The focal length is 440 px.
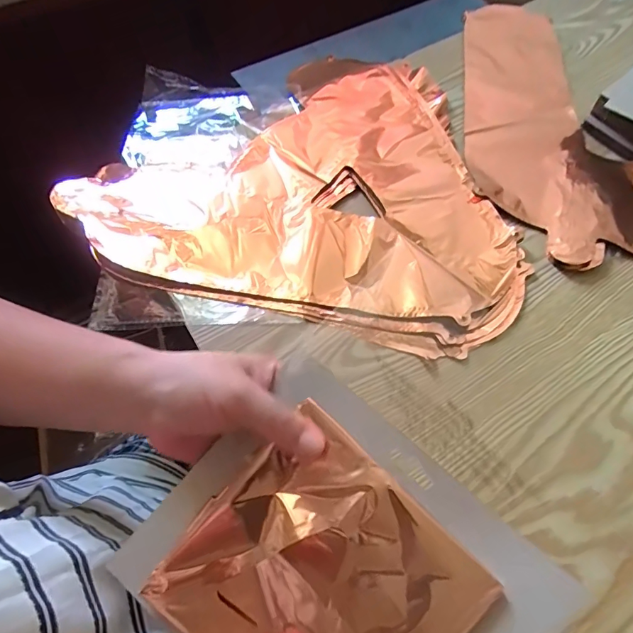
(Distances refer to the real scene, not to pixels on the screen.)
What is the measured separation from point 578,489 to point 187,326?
33.5cm

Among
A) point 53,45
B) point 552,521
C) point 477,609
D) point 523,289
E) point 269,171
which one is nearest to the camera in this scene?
point 477,609

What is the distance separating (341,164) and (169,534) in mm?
370

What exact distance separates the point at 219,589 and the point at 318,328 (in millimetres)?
206

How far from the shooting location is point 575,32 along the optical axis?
61.0 centimetres

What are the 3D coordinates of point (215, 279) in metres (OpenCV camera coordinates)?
(-0.092, -0.034, 0.396)

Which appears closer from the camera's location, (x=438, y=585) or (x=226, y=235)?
(x=438, y=585)

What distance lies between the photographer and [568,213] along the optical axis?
17.56 inches

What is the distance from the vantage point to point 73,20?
2.497 feet

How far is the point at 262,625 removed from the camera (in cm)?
23.7

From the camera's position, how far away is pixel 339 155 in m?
0.46

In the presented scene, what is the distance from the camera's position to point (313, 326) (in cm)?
38.0

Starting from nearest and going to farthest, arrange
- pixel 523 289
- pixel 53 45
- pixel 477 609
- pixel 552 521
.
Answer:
pixel 477 609
pixel 552 521
pixel 523 289
pixel 53 45

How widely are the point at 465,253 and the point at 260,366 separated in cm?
24.6

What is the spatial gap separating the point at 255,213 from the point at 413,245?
0.516ft

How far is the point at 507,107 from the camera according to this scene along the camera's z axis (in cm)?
53.3

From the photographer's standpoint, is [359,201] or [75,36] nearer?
[359,201]

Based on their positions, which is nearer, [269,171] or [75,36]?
[269,171]

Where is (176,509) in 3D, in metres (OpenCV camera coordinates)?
(-0.081, 0.111, 0.253)

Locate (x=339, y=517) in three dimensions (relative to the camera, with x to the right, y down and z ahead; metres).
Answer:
(0.012, 0.108, 0.234)

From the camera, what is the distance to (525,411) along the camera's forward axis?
353 mm

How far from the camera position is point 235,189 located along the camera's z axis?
1.477 feet

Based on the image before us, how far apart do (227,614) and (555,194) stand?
1.545ft
